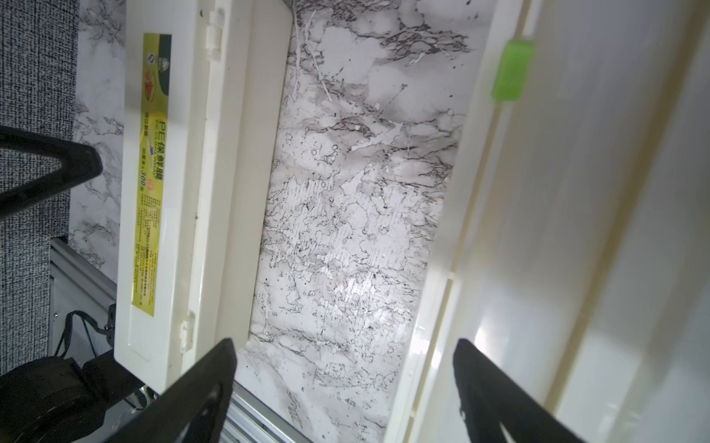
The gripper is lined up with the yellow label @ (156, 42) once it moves 14 cm left and 11 cm up.
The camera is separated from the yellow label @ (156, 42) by 18 cm.
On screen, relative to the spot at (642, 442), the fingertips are higher.
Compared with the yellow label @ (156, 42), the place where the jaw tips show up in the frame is lower.
